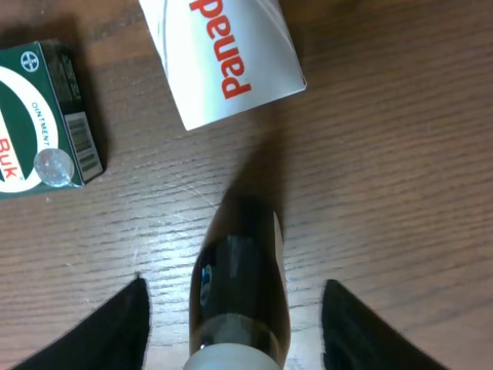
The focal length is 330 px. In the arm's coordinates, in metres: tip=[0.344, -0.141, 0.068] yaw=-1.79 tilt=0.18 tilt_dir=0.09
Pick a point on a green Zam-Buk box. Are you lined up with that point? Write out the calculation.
Green Zam-Buk box: at (2, 101)
Spot straight below the gripper: (234, 305)
Error right in the picture ≈ -0.102 m
Error up in the picture ≈ 0.055 m
Picture right, in the arm's axes = (cos(yaw), sin(yaw)) = (cos(-1.79), sin(-1.79)) = (-0.217, -0.976)
Picture up, in the arm's axes = (-sin(yaw), cos(yaw)) = (0.976, -0.217)
Move = error right * picture right + error up * picture up = -0.102 * (-0.217, -0.976) + 0.055 * (0.976, -0.217) = (0.076, 0.088) m
New position = tip + move = (0.344, -0.141) + (0.076, 0.088) = (0.420, -0.053) m
Length of the move = sqrt(0.076^2 + 0.088^2) = 0.116 m
Lined up (within 0.02 m)? 0.116 >= 0.02, so no
